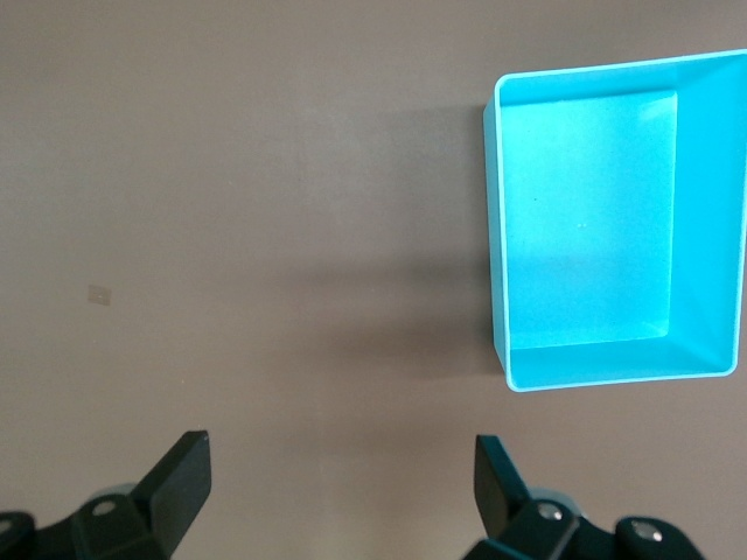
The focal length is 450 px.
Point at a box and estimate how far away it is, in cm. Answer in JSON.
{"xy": [615, 162], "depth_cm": 52.9}
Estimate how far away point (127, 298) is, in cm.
57.2
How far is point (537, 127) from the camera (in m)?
0.523
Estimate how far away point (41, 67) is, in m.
0.523
